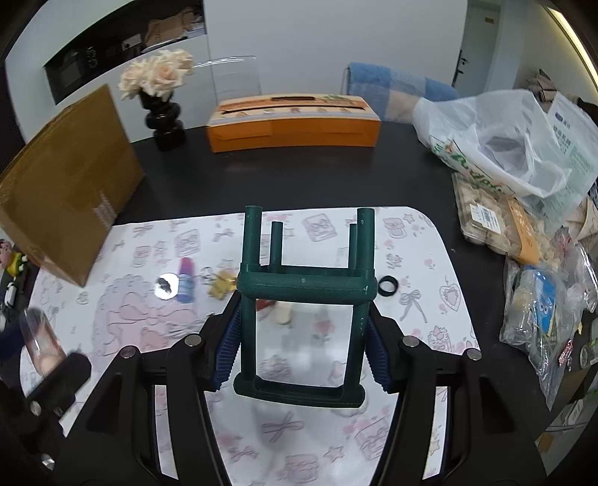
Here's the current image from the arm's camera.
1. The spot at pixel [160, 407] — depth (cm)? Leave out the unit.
17.6
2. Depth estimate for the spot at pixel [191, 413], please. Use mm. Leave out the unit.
49
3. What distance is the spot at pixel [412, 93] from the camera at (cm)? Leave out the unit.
60.8
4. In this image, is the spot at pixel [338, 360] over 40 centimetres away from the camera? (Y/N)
N
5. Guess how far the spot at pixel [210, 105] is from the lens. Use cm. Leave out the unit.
99.9
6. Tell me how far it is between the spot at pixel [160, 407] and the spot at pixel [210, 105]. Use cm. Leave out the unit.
125.2
